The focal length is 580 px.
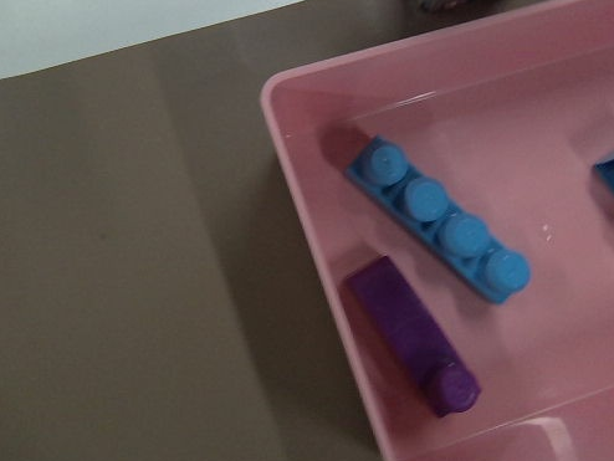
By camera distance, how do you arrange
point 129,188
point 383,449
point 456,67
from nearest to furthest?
point 383,449 < point 456,67 < point 129,188

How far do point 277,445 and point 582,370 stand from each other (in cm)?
20.4

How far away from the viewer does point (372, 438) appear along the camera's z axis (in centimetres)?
37.1

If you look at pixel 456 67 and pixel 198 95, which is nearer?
pixel 456 67

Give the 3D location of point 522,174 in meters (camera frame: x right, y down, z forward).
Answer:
(0.144, -0.037, 0.388)

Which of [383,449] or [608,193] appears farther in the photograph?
[608,193]

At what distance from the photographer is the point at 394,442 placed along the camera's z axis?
1.215 feet

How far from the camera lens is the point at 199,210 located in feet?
1.223

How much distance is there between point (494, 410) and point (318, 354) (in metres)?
0.119

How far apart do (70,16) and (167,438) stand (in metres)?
0.351

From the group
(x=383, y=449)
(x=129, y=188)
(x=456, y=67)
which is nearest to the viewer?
(x=383, y=449)

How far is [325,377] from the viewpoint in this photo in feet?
1.218

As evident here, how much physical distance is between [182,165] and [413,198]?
5.87 inches

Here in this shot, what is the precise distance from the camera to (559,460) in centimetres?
32.5

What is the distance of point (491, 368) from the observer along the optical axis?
1.242 ft

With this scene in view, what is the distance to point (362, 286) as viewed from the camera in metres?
0.351

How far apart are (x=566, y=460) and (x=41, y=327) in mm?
319

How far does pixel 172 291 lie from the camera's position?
1.209 ft

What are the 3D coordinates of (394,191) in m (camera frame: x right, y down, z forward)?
(0.054, -0.024, 0.359)

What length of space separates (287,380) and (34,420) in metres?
0.159

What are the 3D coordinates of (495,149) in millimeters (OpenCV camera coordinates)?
(126, -54, 388)

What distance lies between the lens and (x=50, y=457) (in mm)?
357

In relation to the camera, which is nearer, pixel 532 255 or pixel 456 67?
pixel 456 67
